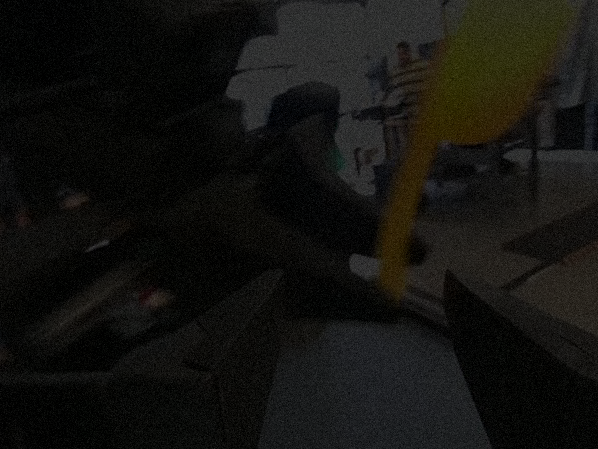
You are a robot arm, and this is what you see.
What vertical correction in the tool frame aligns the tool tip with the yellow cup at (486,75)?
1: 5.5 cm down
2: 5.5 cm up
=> 2
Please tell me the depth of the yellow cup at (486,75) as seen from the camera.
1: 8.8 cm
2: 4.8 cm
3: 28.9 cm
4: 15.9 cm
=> 1
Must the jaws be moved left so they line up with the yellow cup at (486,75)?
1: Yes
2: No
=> 2
